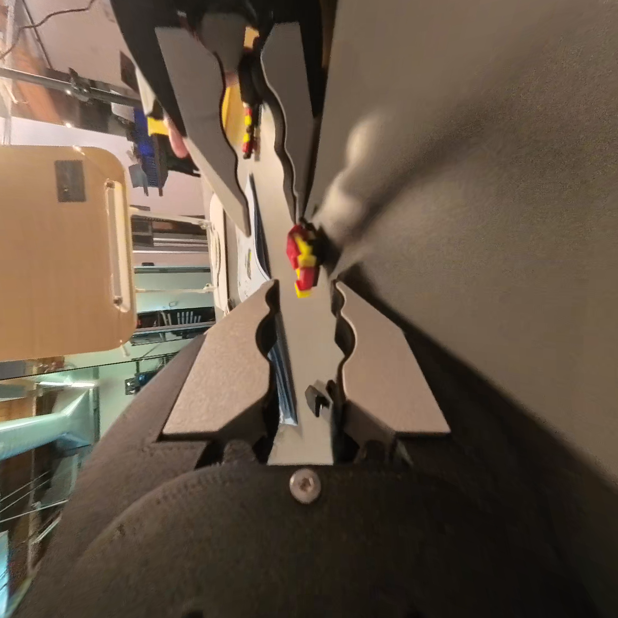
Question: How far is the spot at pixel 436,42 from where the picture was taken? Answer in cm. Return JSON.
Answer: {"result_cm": 9.0}

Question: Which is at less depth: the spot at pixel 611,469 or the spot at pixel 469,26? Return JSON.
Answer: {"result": "spot at pixel 611,469"}

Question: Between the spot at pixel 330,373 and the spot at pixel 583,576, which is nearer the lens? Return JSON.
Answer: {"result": "spot at pixel 583,576"}

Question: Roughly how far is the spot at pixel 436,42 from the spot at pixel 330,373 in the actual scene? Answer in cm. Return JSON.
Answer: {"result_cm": 15.9}

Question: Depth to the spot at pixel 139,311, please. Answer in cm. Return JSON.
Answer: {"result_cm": 441.2}

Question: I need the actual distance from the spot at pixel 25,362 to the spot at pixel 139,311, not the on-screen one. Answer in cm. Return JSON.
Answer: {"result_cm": 157.5}

